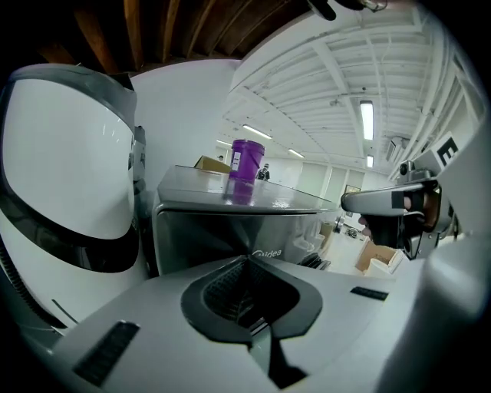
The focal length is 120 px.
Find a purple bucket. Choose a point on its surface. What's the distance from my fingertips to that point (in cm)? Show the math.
Where the fingertips would meet: pixel (253, 250), depth ≈ 11.0 cm
Purple bucket: pixel (248, 153), depth ≈ 50.1 cm
Ahead = object depth - fingertip depth = 50.1 - 11.0 = 39.1 cm
Right of the fingertips ≈ 0.5 cm
Down from the fingertips ≈ -24.8 cm
Straight-line distance = √(ahead² + right² + down²) = √(39.1² + 0.5² + (-24.8)²) = 46.3 cm
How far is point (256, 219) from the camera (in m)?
0.110
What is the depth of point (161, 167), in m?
1.108
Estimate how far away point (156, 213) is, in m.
0.064
